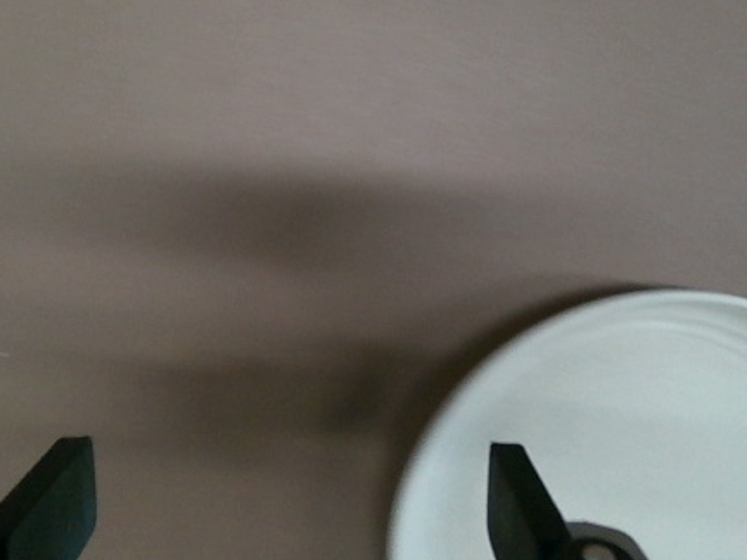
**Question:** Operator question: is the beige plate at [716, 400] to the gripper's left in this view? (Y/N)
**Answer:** N

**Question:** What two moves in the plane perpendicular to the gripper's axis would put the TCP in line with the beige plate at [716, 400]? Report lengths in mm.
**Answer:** You'd move 157 mm right and 24 mm down.

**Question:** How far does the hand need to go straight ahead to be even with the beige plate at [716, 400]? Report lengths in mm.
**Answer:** 90 mm more.

